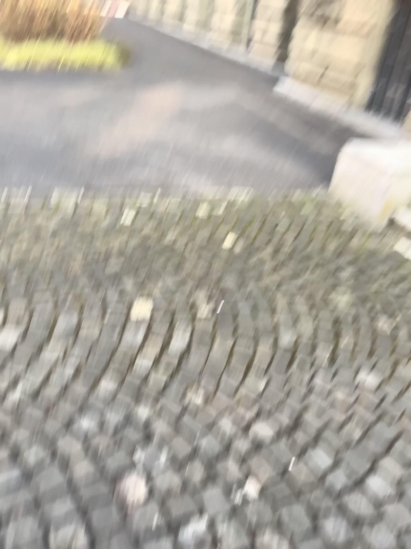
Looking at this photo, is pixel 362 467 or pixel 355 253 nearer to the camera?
pixel 362 467

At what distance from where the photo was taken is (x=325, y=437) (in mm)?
1645

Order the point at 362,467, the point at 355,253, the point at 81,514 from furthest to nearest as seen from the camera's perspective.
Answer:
the point at 355,253
the point at 362,467
the point at 81,514

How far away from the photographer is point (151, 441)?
5.00ft

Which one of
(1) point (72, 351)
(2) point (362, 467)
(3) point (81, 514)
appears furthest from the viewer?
(1) point (72, 351)

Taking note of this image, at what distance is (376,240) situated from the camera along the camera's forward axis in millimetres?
2775

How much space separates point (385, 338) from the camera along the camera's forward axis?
1.92 m

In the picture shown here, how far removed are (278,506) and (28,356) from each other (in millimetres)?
1057

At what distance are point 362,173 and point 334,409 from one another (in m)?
2.08

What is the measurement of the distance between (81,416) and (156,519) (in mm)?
461

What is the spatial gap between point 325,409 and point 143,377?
2.32 ft

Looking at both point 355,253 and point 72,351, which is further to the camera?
point 355,253

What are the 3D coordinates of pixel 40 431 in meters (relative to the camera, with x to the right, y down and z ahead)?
(-0.54, 0.53, 1.49)

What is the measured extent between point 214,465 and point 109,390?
1.57ft

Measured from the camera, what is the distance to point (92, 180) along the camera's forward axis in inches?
165

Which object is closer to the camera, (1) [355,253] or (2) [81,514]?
(2) [81,514]

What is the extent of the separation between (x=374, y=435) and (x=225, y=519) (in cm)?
64

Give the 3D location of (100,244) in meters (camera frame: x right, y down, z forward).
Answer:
(-0.59, -0.14, 2.56)

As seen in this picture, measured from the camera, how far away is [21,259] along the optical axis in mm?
2352

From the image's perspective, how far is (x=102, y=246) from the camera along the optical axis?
2559mm

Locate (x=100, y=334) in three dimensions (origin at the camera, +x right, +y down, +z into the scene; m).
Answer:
(-0.44, 0.28, 1.91)

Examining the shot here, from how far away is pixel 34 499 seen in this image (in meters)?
1.32

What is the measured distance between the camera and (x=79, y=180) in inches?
162
